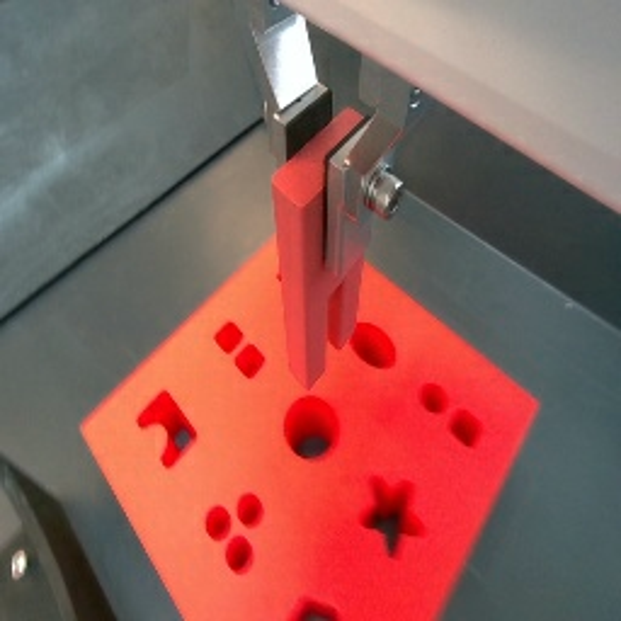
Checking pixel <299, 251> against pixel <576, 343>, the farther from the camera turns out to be pixel <576, 343>.
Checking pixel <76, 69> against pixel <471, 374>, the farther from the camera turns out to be pixel <76, 69>.
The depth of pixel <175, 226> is 43.4cm.
